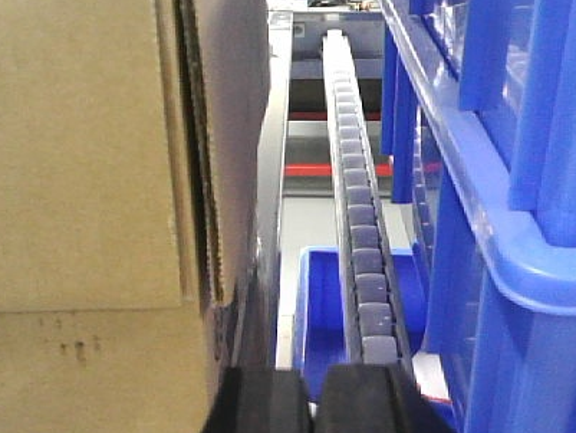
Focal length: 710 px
- Do you think the point at (438,22) or the point at (151,2) is closer to the camera?
= point at (151,2)
- distance the point at (196,397) and the point at (512,413)
[inches] Digits only.
= 5.1
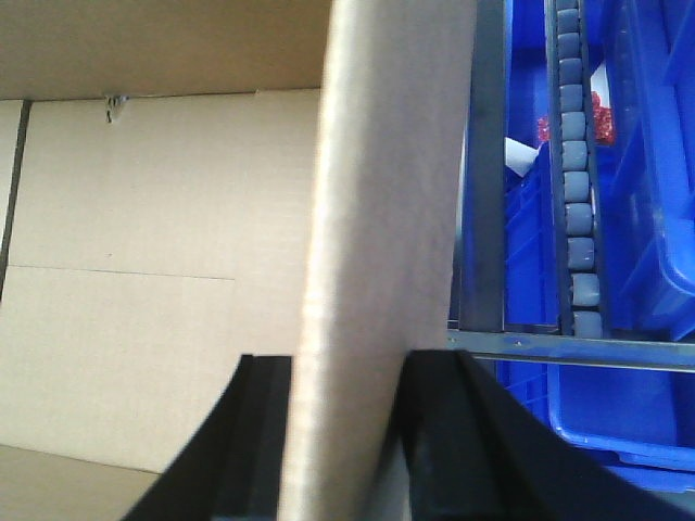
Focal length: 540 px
- Do you think the point at (39,317) or the point at (114,58) is closer to the camera?
= point at (114,58)
- distance the point at (114,58) and the point at (269,105)
[inches] Digits only.
= 3.7
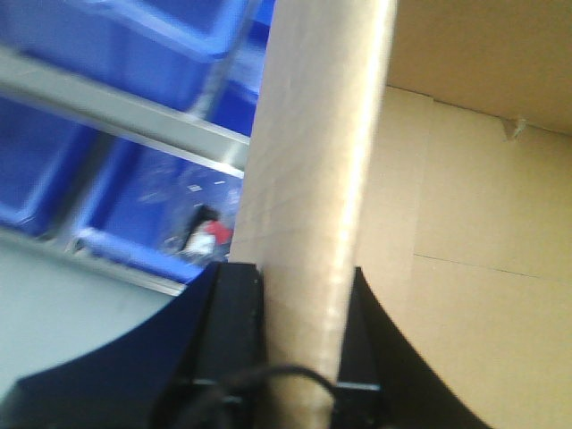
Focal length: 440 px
- Do you think the point at (272,371) or the point at (508,130) is closer to the camera?
= point at (272,371)
- distance the point at (363,152) and the point at (272,371)
[inches] Digits only.
= 1.8
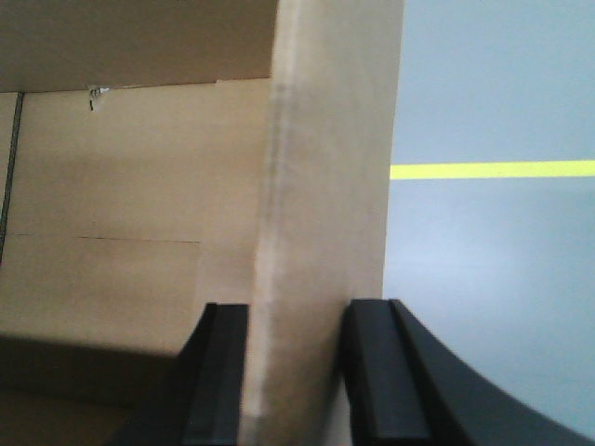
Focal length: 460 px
- Do you think the point at (108,46) or the point at (124,429) is closer to the camera?
= point at (124,429)
- distance the point at (255,91) and the point at (162,150)
[inches] Digits only.
= 3.4
